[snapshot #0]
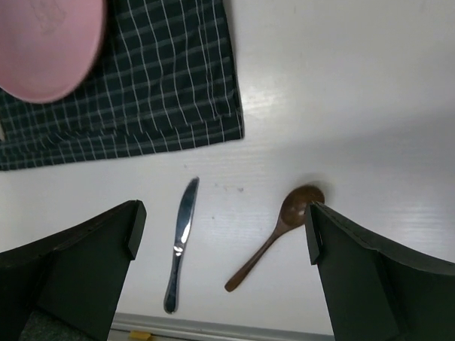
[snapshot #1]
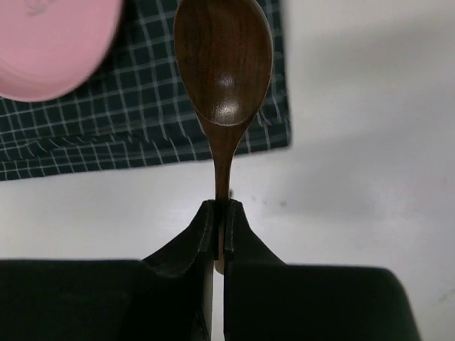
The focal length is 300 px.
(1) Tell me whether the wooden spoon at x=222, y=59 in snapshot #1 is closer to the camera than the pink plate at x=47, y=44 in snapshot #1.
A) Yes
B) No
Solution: A
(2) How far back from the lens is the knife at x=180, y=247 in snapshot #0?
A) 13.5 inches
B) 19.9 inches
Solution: A
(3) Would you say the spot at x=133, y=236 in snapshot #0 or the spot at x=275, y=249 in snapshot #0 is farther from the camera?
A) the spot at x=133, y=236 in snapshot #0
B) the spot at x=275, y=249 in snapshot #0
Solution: B
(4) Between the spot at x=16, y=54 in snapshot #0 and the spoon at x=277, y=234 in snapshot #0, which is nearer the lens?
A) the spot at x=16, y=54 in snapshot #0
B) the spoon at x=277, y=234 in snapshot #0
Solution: B
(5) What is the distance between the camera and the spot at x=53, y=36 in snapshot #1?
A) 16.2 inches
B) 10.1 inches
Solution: B
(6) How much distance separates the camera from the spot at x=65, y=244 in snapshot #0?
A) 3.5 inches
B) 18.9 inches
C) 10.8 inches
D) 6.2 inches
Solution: A
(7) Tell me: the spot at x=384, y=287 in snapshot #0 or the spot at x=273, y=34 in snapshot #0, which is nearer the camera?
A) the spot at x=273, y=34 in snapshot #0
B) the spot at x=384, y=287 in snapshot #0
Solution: B
